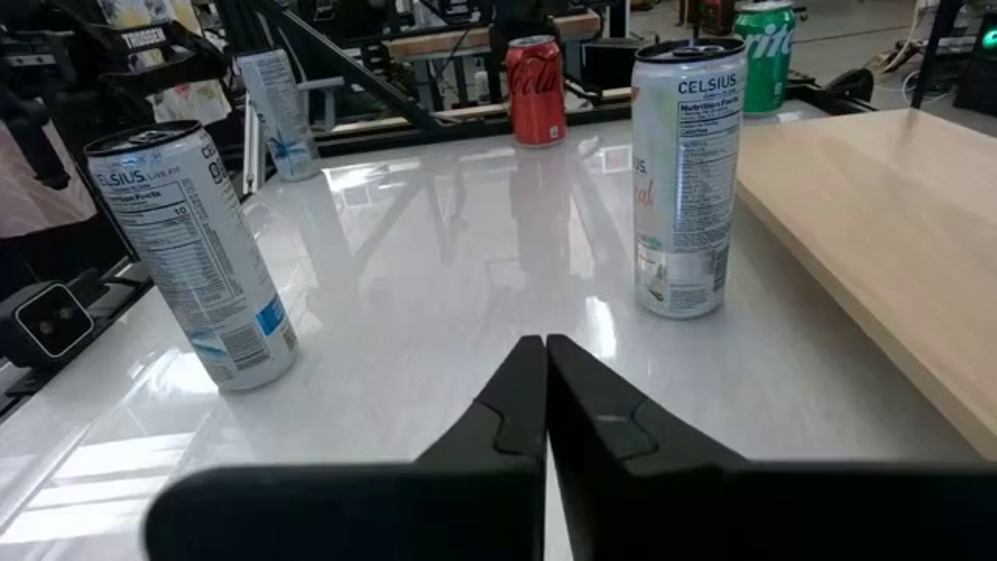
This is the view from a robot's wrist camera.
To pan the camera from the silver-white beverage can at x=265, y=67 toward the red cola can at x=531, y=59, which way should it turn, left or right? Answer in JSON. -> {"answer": "right"}
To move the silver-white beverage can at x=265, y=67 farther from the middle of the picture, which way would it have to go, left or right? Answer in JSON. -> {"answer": "left"}
